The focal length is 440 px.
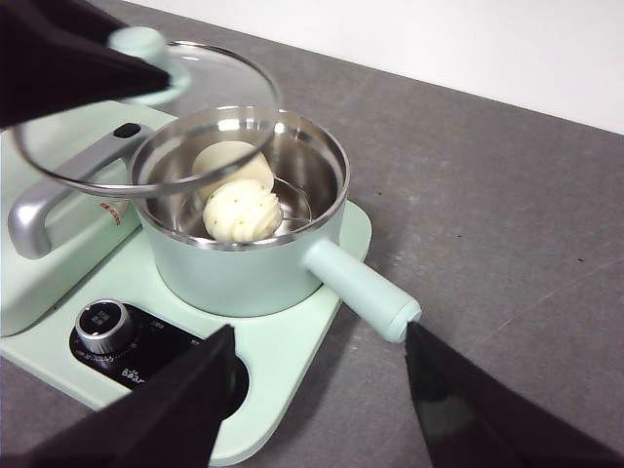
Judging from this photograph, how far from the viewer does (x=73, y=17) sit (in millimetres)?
203

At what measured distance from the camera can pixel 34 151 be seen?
0.40m

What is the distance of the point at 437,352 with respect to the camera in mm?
101

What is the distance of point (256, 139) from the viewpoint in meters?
0.38

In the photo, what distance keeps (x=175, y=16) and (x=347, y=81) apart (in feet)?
1.22

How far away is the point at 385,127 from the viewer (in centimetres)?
61.7

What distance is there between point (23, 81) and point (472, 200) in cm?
46.0

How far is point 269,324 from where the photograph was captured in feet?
1.08

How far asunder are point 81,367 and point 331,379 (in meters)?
0.18

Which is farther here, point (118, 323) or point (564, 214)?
point (564, 214)

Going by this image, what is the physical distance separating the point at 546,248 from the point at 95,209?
44.2cm

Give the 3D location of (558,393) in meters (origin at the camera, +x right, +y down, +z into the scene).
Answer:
(0.197, 0.133, 0.364)

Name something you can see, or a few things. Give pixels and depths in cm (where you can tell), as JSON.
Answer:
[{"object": "smooth bun", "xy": [227, 158]}, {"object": "pleated bun", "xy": [242, 215], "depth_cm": 31.3}]

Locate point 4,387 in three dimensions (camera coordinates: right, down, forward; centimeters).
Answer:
(-24.1, 11.9, 33.5)

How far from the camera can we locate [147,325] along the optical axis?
1.038 ft

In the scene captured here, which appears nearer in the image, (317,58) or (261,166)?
(261,166)

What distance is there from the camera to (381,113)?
2.102ft

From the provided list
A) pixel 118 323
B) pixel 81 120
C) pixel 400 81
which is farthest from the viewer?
pixel 400 81
